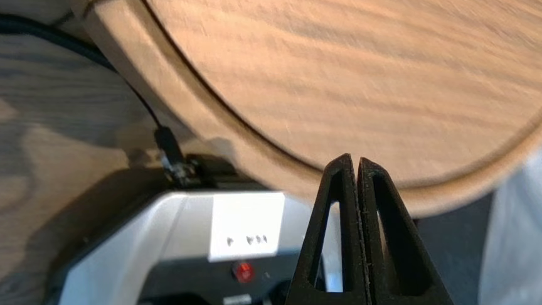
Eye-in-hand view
- What's the distance from my viewpoint to the surface at (457, 174)? Reply in plain English.
- I'd say 0.268 metres.
- Need to know the nearer one: the surface at (525, 97) or the surface at (533, 181). Reply in plain English.
- It looks like the surface at (525, 97) is nearer.
- How far does the camera sit from the surface at (362, 241)? Reply in plain English.
- That's 0.097 metres.
- Estimate how far from the lens the surface at (115, 87) is. Reply in plain English.
- Maybe 0.708 metres.
- Estimate depth: the surface at (217, 48). Reply in plain English.
- It's about 0.183 metres away.
- Checking: how far is the surface at (441, 302) from my camera right now? Reply in plain English.
- Around 0.076 metres.
- What's the spatial distance between the surface at (217, 48) and the surface at (533, 181)? Reply in plain English.
- Around 0.653 metres, point to point.
